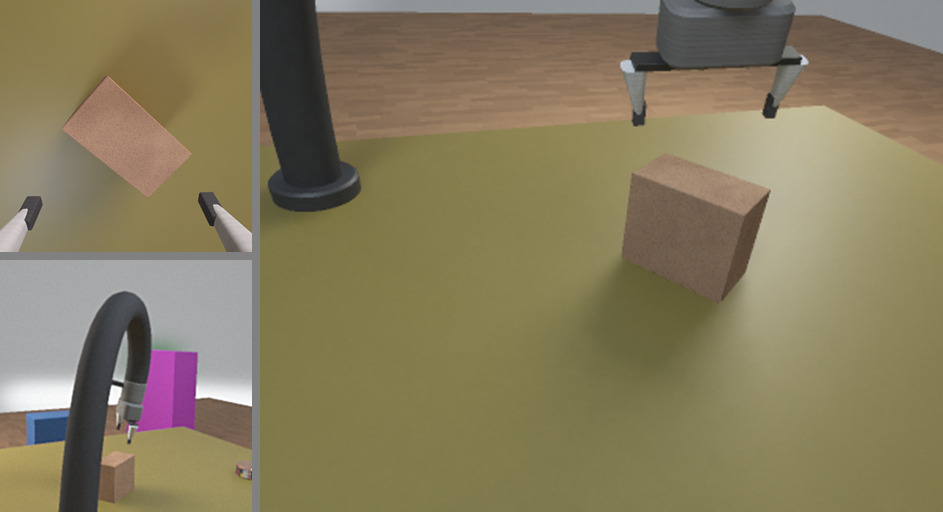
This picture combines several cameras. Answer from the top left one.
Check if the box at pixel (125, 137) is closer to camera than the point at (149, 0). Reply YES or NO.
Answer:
YES.
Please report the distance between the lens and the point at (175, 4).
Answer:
Maybe 25.4cm.
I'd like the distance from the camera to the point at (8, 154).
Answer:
I'd estimate 27.3cm.
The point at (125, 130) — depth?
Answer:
Roughly 18.5cm from the viewpoint.
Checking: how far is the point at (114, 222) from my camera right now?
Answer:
It's 31.8cm away.
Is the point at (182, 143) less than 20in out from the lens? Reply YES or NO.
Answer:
YES.
